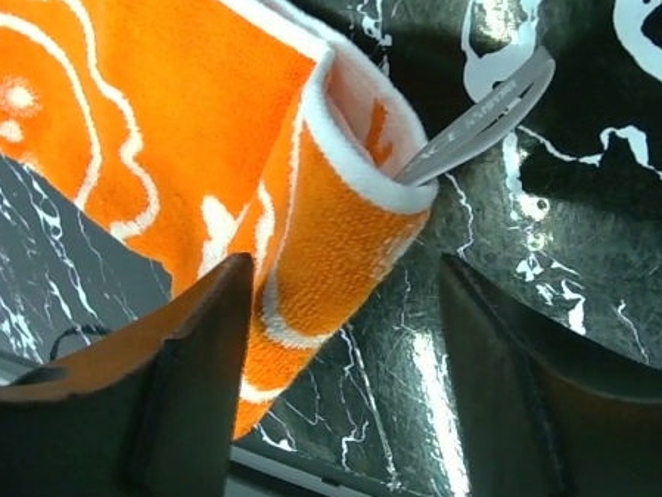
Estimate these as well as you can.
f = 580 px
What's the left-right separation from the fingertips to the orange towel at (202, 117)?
left: 49mm

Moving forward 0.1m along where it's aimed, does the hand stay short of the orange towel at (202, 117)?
no

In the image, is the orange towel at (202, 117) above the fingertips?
yes

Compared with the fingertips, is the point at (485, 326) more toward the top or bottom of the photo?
bottom

